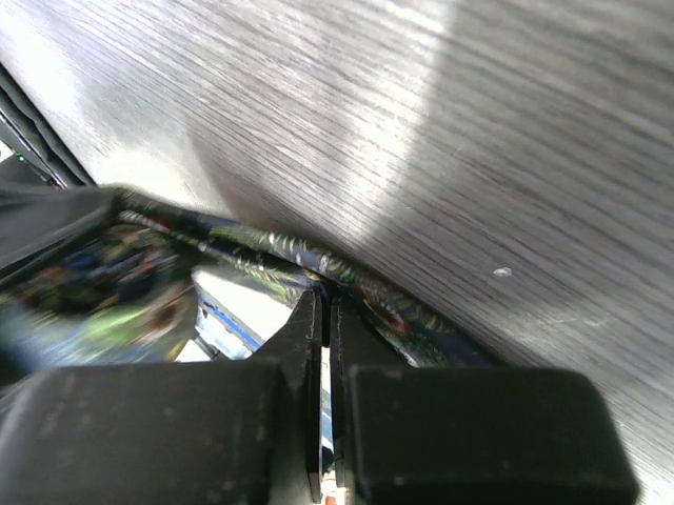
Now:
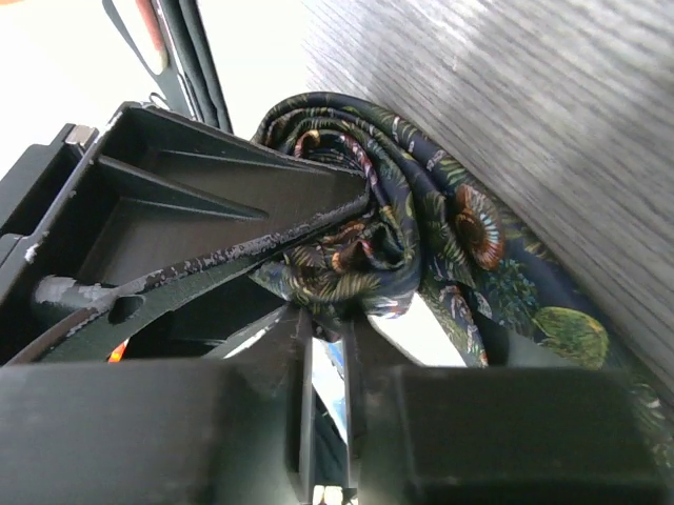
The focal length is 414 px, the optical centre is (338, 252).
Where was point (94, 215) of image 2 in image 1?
out of view
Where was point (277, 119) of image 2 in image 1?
moved
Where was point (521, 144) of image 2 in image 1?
[243, 53]
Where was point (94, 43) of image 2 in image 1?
out of view
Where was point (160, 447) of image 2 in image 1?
on the gripper
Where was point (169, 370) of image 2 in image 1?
on the gripper
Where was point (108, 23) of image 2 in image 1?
out of view
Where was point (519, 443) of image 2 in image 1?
on the gripper
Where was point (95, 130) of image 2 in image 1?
out of view
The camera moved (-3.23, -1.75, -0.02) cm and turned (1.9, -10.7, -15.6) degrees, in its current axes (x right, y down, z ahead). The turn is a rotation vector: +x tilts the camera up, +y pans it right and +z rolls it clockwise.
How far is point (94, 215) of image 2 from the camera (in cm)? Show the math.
Match in image 1: out of view, so can't triangulate
Estimated depth ≈ 11.6 cm
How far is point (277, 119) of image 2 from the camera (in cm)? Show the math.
Match in image 1: it moved, so can't triangulate
Estimated depth ≈ 14.6 cm
